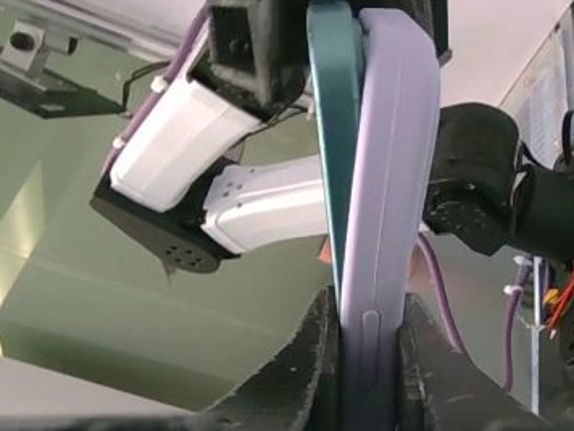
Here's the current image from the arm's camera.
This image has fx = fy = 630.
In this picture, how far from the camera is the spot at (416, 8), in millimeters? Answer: 162 millimeters
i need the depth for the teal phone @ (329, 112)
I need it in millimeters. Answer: 116 millimeters
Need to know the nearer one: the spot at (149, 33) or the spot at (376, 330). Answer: the spot at (376, 330)
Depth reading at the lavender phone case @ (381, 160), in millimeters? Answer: 110 millimeters
